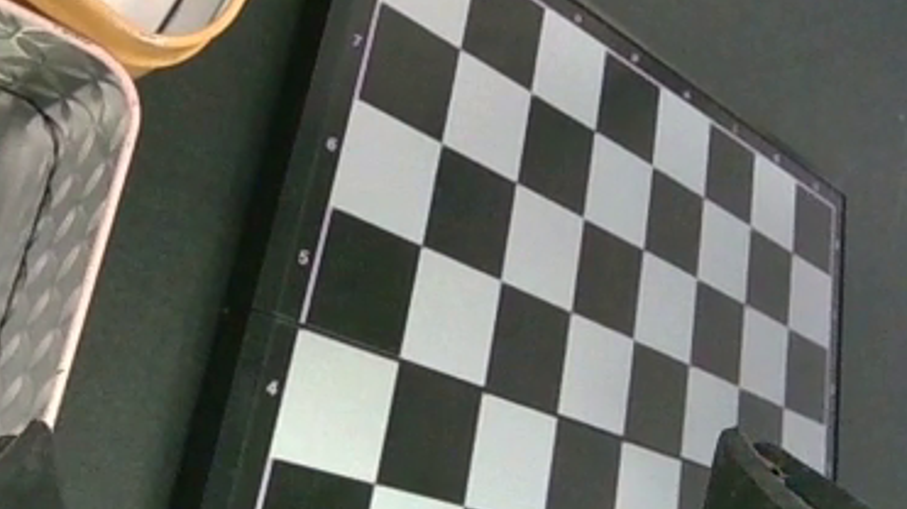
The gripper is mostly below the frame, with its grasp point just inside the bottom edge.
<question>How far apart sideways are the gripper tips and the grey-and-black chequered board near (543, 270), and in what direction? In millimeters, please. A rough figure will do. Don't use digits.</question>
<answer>right forty-six millimetres</answer>
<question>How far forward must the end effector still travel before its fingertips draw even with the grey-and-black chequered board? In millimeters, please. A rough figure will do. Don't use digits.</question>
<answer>one hundred eighty-one millimetres</answer>
